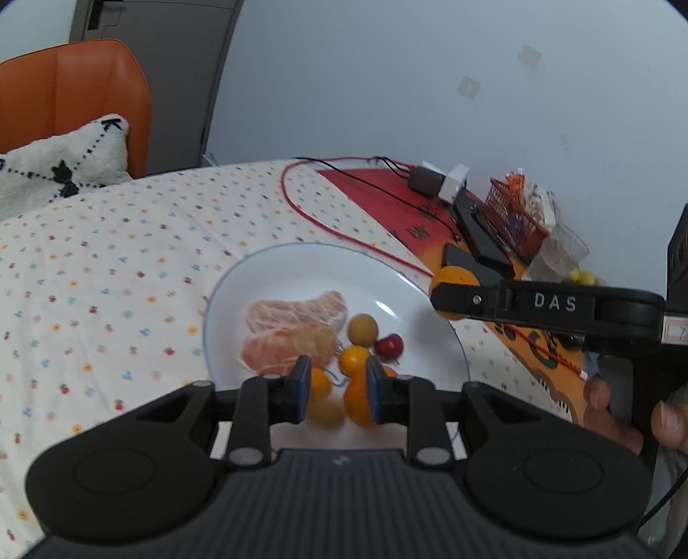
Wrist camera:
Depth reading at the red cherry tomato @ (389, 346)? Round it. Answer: Maybe 25 cm.
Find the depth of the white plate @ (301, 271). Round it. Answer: 28 cm or so.
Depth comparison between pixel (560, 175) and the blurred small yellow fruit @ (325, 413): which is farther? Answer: Pixel (560, 175), it's more distant.
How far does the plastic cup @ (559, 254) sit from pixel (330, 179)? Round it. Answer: Around 40 cm.
